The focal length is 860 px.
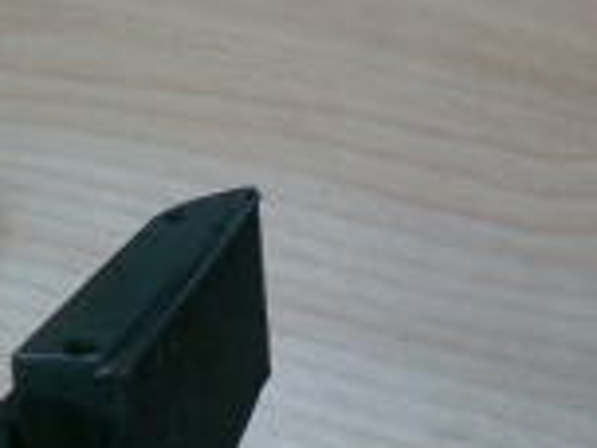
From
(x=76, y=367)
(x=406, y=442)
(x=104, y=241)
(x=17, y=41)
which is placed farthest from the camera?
(x=17, y=41)

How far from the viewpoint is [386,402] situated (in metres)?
0.16

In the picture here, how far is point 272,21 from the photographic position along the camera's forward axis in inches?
8.89

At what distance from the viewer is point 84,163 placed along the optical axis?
21.7 centimetres

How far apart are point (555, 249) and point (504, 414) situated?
0.04 m

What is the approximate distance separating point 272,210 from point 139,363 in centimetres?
12.5

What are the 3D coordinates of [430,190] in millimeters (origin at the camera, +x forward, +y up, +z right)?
(186, 7, 29)

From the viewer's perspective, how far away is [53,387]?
0.229ft

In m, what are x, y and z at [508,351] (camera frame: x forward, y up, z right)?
(0.162, -0.025, 0.040)

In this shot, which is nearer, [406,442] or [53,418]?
[53,418]

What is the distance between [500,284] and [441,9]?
0.262ft

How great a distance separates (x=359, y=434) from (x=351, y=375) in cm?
1.2

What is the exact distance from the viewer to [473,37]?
0.20 metres

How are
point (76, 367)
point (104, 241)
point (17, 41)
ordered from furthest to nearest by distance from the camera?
point (17, 41), point (104, 241), point (76, 367)

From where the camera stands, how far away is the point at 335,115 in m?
0.20

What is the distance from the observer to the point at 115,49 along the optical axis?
23.5cm

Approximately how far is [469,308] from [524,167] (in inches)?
1.40

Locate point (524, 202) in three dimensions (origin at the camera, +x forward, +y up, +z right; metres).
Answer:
(0.177, 0.005, 0.048)

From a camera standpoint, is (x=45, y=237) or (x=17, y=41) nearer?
(x=45, y=237)

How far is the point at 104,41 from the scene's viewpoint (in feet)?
0.78

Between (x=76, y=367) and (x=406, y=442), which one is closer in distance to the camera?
(x=76, y=367)

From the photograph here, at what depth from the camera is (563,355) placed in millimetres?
158

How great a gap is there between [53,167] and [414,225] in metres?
0.09
